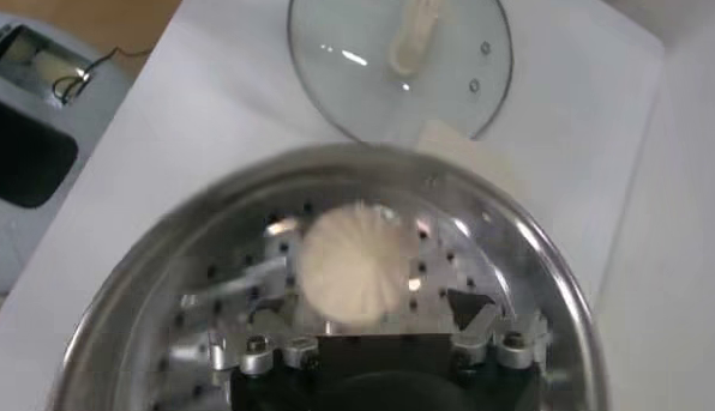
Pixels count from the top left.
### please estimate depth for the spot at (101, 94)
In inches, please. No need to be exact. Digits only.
36

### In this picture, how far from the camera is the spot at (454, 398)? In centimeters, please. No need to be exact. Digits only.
12

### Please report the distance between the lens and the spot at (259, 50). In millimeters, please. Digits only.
427

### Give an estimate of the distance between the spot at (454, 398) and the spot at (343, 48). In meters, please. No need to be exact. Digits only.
0.41

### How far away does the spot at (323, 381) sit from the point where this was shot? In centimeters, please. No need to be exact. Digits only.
14

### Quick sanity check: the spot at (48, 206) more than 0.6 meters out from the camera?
yes

